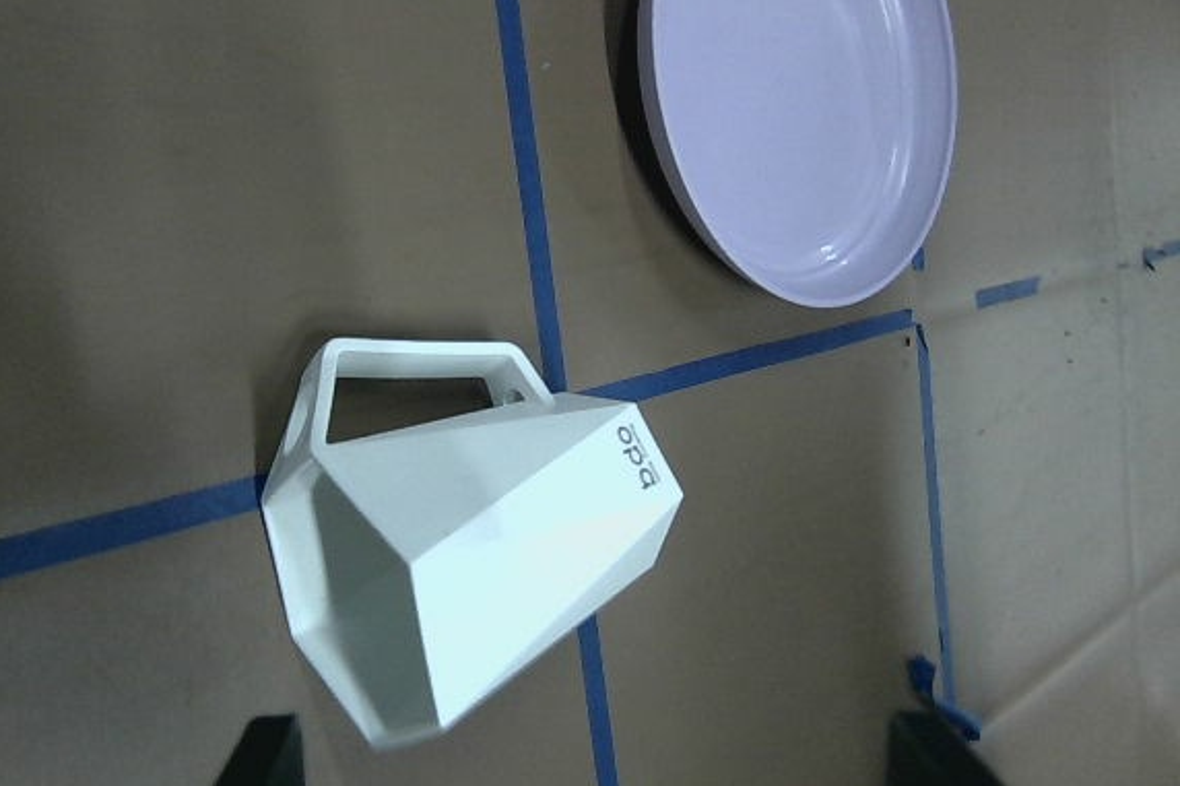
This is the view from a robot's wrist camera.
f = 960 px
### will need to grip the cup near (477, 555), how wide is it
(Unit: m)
0.109 metres

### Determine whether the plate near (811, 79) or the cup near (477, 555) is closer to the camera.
the cup

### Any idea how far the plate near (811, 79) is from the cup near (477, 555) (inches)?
11.2 inches

